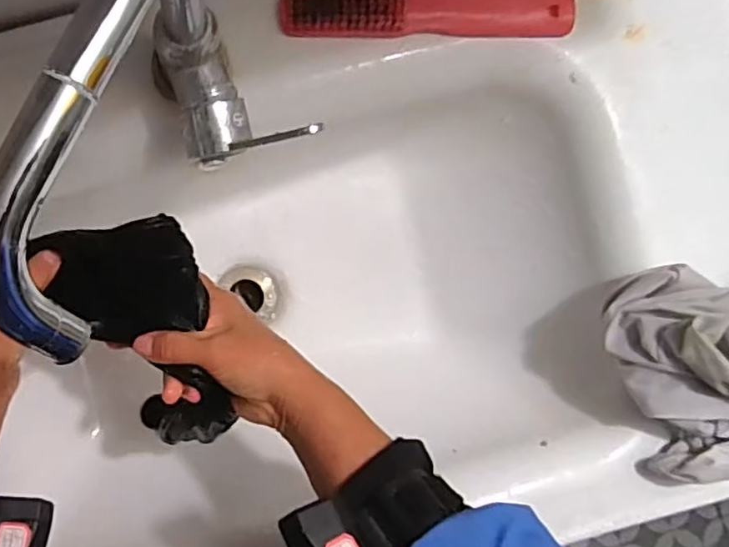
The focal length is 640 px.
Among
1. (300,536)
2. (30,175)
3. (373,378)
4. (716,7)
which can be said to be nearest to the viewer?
(30,175)

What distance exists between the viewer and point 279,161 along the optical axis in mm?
579

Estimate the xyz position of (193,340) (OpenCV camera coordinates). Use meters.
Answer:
(-0.107, 0.041, 0.381)

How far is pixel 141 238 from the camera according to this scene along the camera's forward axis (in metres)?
0.418

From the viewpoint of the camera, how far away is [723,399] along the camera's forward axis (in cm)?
48.1

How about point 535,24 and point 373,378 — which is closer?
point 535,24

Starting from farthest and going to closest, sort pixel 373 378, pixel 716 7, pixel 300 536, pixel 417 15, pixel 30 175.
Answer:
pixel 373 378 → pixel 716 7 → pixel 417 15 → pixel 300 536 → pixel 30 175

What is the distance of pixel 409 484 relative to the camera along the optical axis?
35.8 centimetres

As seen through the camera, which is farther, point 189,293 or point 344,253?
point 344,253

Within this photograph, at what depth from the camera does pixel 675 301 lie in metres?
0.499

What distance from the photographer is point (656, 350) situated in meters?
0.492

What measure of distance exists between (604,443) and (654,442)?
3.3 cm

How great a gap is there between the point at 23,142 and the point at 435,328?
443 millimetres

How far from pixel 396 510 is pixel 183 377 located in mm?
150

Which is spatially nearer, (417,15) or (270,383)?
(270,383)

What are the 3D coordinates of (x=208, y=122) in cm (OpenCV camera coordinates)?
(-10.2, -9.7, 40.0)

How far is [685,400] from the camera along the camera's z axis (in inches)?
19.34

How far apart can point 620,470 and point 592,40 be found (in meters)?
0.319

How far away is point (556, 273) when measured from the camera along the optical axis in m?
0.557

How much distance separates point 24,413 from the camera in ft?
1.639

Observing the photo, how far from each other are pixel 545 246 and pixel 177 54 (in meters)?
0.333

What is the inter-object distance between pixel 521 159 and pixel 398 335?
189 mm

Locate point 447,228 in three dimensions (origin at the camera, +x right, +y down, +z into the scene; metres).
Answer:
(0.066, -0.040, 0.601)
